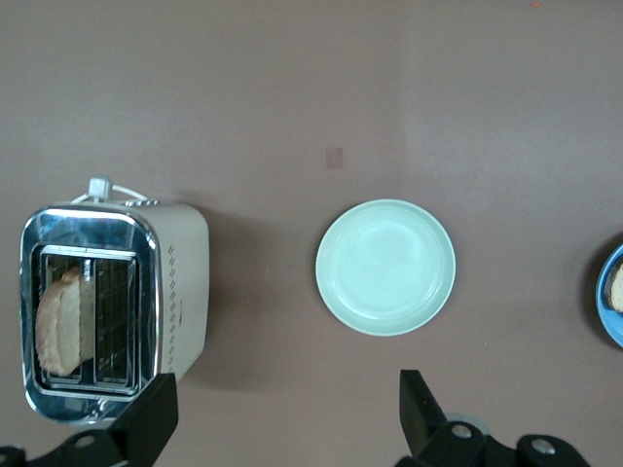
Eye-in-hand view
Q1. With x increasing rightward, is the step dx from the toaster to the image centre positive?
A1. yes

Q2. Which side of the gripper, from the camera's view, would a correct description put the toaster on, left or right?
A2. left

